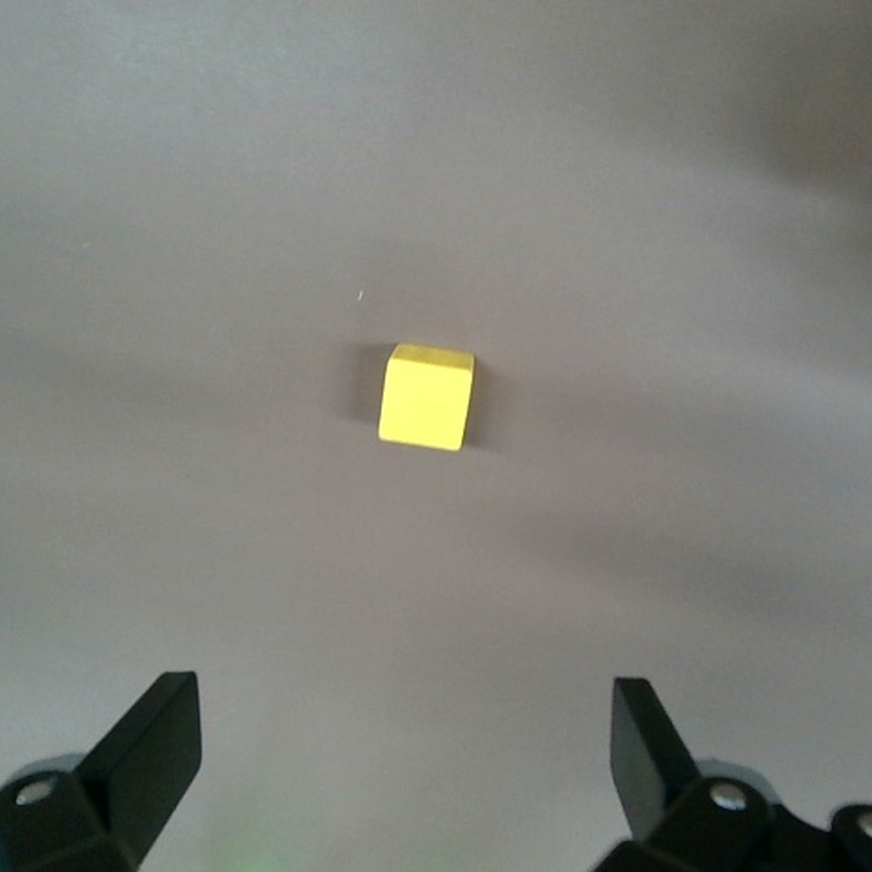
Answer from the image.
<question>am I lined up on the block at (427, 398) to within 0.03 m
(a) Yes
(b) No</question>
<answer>b</answer>
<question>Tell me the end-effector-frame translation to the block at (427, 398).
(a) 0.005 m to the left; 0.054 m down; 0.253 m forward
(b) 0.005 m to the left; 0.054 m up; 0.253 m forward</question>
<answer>b</answer>
